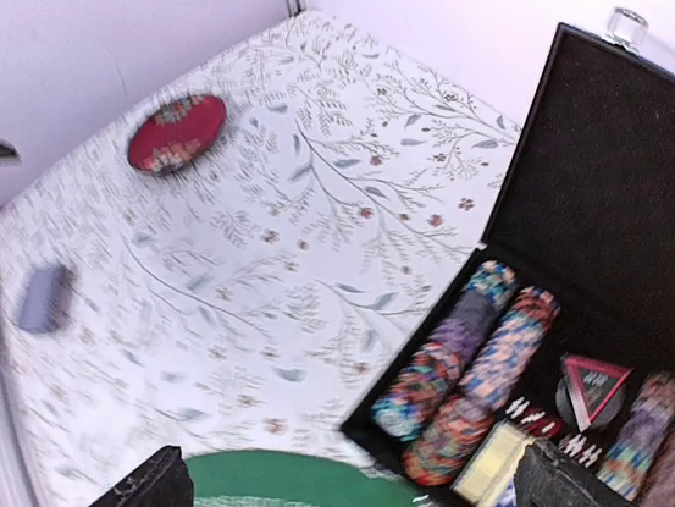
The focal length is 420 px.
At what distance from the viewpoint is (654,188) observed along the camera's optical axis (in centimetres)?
23.2

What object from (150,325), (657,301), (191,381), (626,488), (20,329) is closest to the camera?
(626,488)

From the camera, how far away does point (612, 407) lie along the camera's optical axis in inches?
11.29

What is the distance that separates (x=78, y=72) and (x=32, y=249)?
0.989ft

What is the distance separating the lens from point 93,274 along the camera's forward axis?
0.46 meters

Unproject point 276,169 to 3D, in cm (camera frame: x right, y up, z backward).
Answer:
(-7.4, 10.2, -49.3)

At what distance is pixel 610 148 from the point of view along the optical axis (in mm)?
244

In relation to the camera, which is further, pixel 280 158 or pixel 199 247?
pixel 280 158

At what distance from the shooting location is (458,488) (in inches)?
10.77

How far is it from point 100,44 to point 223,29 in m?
0.23

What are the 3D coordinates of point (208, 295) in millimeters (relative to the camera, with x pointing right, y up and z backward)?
(-136, -43, -422)

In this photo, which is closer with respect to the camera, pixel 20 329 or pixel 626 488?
pixel 626 488

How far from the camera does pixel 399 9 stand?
0.52m

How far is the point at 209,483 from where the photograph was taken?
324mm

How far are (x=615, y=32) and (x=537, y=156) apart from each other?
15.7 centimetres

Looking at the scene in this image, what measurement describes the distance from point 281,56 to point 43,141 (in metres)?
0.44

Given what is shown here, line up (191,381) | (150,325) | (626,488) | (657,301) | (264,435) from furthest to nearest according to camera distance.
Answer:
1. (150,325)
2. (191,381)
3. (264,435)
4. (657,301)
5. (626,488)

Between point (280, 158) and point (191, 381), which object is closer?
point (191, 381)

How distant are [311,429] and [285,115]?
0.40m

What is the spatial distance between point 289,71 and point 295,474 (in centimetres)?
54.0

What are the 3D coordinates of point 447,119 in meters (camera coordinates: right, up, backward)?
(0.137, 0.169, -0.493)

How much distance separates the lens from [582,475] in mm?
67

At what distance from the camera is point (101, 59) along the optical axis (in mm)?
574
